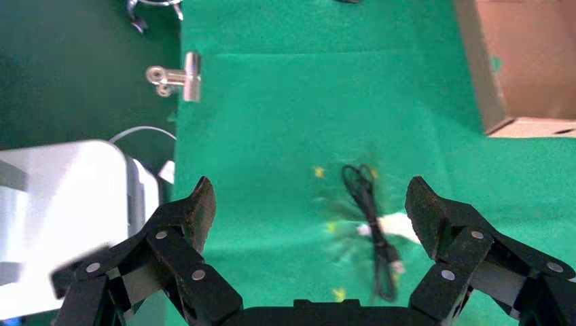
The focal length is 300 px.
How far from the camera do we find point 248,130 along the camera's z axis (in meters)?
0.378

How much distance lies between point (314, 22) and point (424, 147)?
24.1cm

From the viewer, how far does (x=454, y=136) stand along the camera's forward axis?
0.393 m

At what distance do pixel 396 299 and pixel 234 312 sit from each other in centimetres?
30.8

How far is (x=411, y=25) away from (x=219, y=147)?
0.342 meters

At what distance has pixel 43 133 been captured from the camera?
35.9 centimetres

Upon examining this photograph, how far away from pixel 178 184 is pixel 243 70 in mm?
176

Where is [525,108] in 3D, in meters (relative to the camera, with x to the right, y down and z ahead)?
(0.333, -0.082, 0.415)

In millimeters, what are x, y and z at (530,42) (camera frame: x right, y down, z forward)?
(371, -191, 453)

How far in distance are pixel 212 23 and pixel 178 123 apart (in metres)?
0.164

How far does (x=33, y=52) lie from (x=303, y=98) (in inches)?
14.43

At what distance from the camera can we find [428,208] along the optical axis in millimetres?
125

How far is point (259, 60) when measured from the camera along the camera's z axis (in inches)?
16.19

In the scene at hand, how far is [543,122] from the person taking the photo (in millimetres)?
356

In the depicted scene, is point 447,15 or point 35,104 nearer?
point 35,104

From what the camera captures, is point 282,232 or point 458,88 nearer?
point 282,232

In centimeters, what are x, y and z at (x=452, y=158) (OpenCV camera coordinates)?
(21.1, -1.0, 38.3)

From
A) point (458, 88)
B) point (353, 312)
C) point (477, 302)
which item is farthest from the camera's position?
point (458, 88)

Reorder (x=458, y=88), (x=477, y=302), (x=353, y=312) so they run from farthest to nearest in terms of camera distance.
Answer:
(x=458, y=88) > (x=477, y=302) > (x=353, y=312)

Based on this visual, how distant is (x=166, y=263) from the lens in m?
0.088

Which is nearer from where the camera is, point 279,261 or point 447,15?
point 279,261

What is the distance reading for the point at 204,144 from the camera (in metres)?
0.369

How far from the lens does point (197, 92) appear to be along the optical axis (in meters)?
0.366
